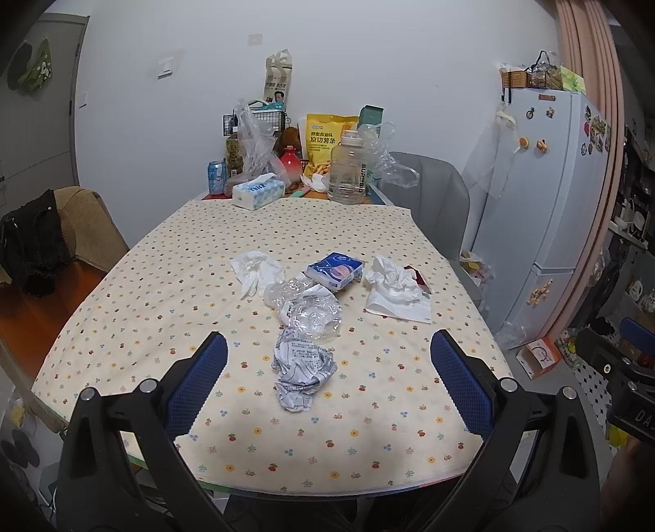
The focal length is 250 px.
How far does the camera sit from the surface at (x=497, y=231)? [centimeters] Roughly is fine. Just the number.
115
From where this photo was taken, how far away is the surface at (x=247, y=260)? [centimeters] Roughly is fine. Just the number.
38
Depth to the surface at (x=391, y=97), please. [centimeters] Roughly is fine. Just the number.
98
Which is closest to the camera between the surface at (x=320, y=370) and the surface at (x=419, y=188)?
surface at (x=320, y=370)
